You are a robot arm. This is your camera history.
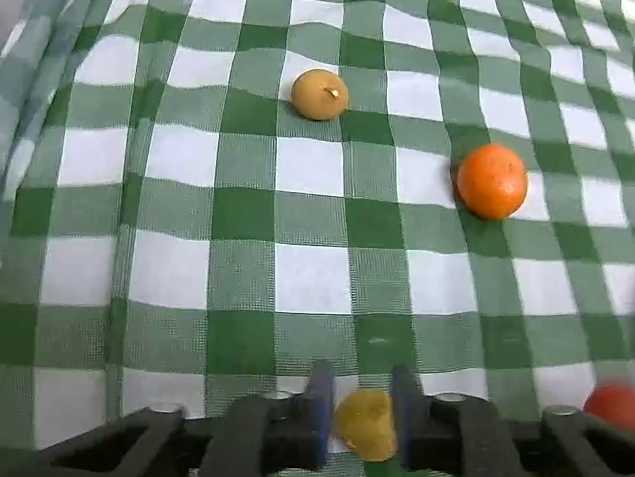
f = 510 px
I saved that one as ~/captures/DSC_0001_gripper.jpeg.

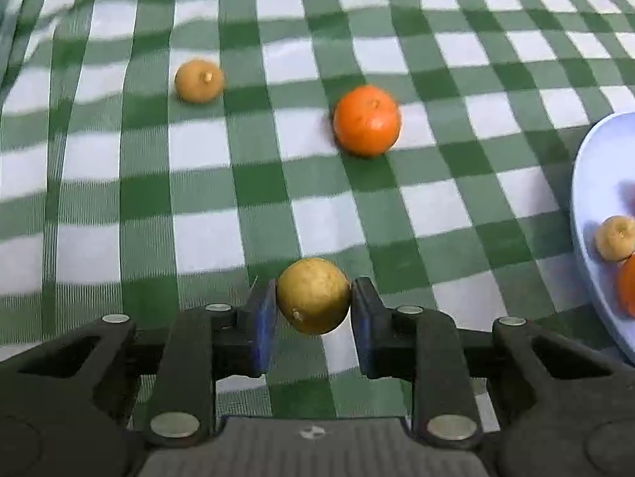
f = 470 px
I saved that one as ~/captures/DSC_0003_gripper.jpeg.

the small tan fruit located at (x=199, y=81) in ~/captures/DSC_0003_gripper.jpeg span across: 0.029m.
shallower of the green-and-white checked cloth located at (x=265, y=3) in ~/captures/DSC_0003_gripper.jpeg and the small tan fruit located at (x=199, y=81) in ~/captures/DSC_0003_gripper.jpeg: The small tan fruit.
